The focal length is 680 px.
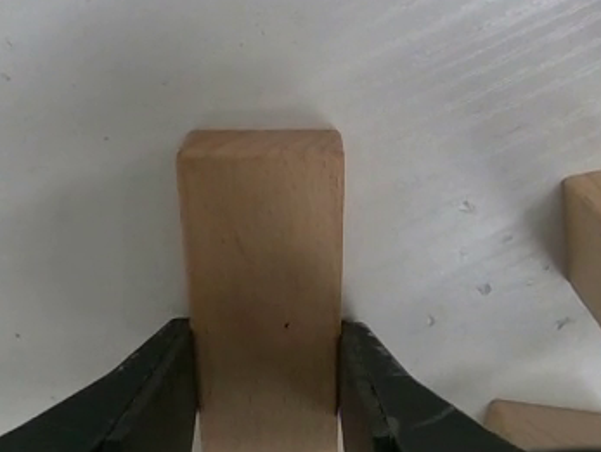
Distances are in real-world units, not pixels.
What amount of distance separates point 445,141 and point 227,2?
0.159 ft

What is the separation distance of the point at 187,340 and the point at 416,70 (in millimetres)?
67

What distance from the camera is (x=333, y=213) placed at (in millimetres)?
123

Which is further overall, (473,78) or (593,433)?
(593,433)

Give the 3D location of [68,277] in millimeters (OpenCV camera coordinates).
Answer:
(-50, 11, 146)

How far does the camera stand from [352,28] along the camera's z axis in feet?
0.409

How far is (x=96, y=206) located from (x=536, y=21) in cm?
9.2

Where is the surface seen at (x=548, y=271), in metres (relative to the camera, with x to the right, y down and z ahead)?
(0.052, 0.010, 0.143)

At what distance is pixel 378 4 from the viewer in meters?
0.123

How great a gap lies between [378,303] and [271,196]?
4.0 centimetres

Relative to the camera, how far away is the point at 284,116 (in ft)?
0.431

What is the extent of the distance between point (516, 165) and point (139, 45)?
76 mm

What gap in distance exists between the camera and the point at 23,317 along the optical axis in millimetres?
150

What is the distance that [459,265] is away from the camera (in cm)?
14.3

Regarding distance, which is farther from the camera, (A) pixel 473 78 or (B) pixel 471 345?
(B) pixel 471 345

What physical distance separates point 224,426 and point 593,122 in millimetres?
97

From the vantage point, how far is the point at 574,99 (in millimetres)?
129

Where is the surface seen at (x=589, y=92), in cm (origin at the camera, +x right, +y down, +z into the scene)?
(5.4, -2.5, 12.9)

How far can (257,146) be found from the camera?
0.400 ft

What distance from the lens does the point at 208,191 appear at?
0.400 ft

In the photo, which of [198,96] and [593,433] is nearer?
[198,96]
